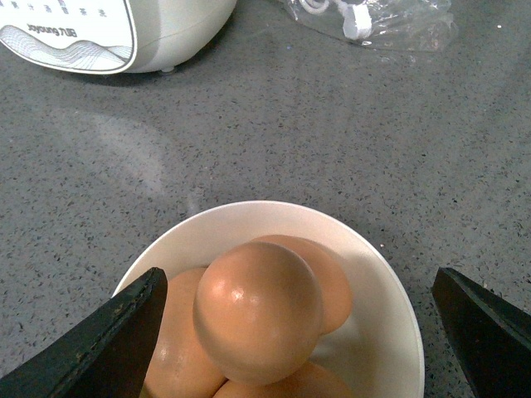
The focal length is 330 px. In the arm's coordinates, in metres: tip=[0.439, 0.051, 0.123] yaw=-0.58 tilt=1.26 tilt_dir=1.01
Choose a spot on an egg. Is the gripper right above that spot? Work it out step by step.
Egg: at (256, 307)
Where the gripper would land: (292, 277)
Gap right in the picture ≈ -0.010 m
Gap up in the picture ≈ -0.012 m
Picture right, in the arm's axes = (cos(yaw), sin(yaw)) = (cos(-0.58), sin(-0.58)) = (0.836, -0.548)
Picture up, in the arm's axes = (-sin(yaw), cos(yaw)) = (0.548, 0.836)
Move = gap right · picture right + gap up · picture up = -0.010 · (0.836, -0.548) + (-0.012) · (0.548, 0.836) = (-0.015, -0.005) m
New position = tip + move = (0.439, 0.051) + (-0.015, -0.005) = (0.424, 0.046) m
Length of the move = √((-0.015)² + (-0.005)²) = 0.016 m
Lined up (within 0.02 m)? 0.016 < 0.02, so yes
